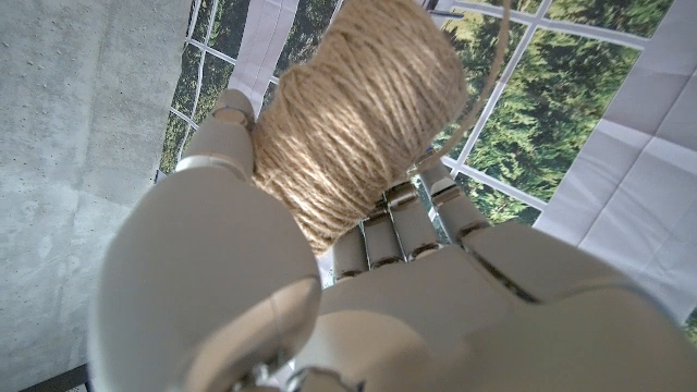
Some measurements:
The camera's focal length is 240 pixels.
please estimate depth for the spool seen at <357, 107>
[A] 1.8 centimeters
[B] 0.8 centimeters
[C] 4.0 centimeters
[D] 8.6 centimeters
[D]
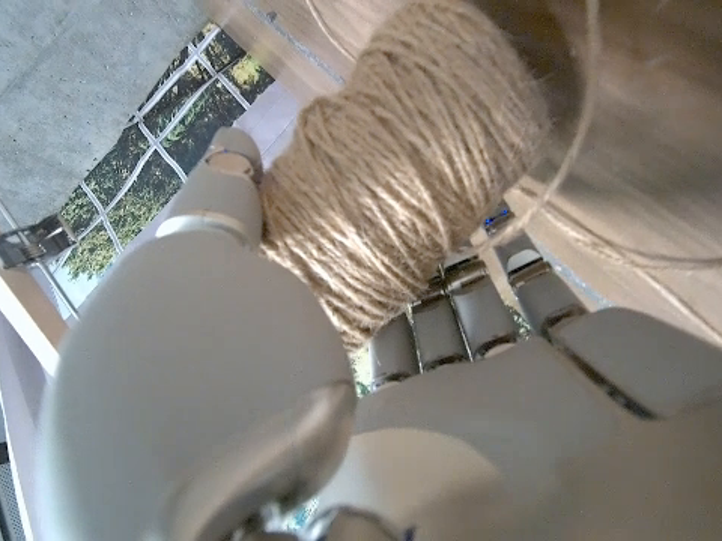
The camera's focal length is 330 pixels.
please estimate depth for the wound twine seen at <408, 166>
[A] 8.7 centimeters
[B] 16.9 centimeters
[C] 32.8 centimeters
[A]
